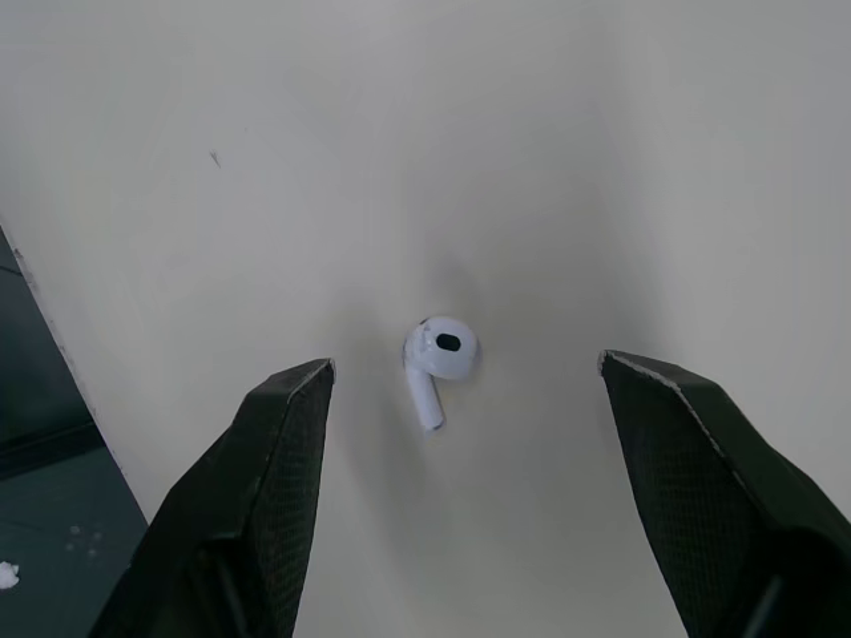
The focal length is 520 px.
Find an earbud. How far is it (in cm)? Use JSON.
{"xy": [442, 346], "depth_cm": 12.3}
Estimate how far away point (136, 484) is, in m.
0.133
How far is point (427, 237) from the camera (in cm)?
11.8
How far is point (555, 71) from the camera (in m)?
0.111
